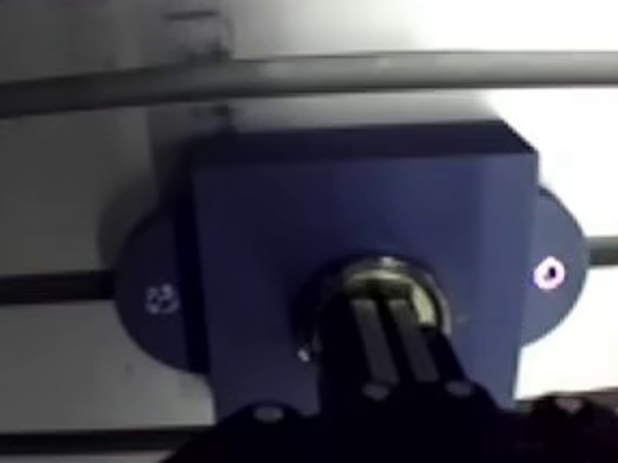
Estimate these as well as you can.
Input: Which is farther away in this picture, the surface at (601, 259) or the surface at (253, 104)?
Output: the surface at (601, 259)
Input: What's the 3D distance the housing at (272, 229) to the bearing at (384, 278)? No need to be exact.
Output: 0.03m
Input: Depth estimate for the surface at (334, 272), please. No need to be exact.
Output: 0.18m
Input: Please report the distance between the lens and the bearing at (384, 278). No need to be exact.
Output: 0.18m
Input: Find the depth of the housing at (272, 229). No need to be exact.
Output: 0.18m
Input: Depth of the surface at (54, 100) from the viewer? No need to be exact.
Output: 0.19m
Input: Please estimate how far the surface at (253, 104) lies from the surface at (334, 272). No need to be exact.
Output: 0.04m
Input: Distance of the surface at (61, 33) relative to the surface at (91, 201)? No need to be exact.
Output: 0.04m
